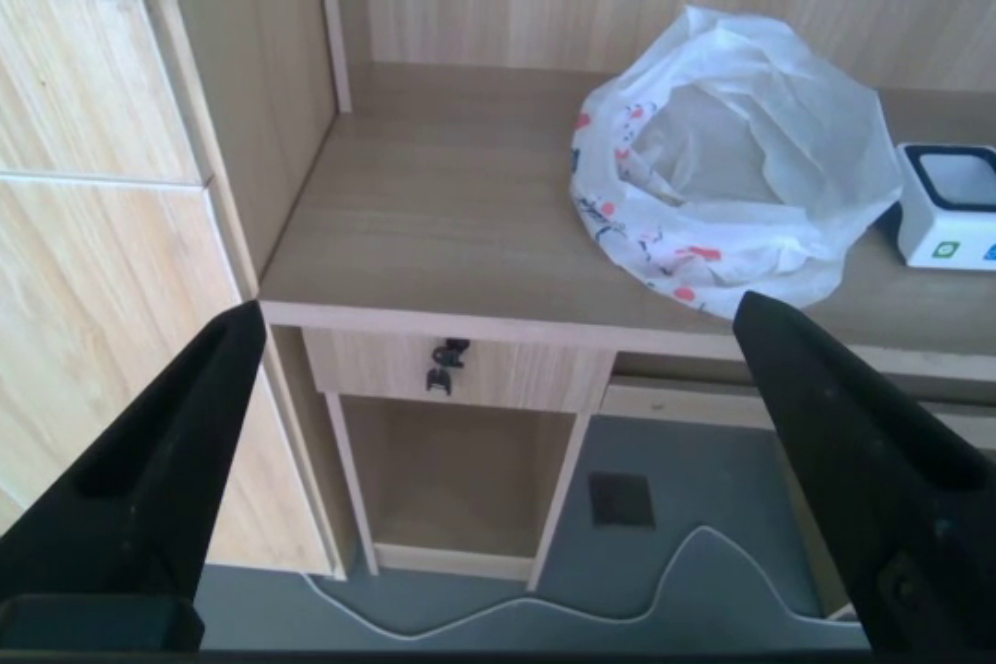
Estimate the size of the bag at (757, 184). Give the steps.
Physical span ≈ 26.3 cm
Opposite edges: (611, 80), (850, 250)
Apparent span = √((850 − 611)² + (250 − 80)²) = 293 px
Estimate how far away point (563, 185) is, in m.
0.620
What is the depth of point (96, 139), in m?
0.410
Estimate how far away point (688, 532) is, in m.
1.067
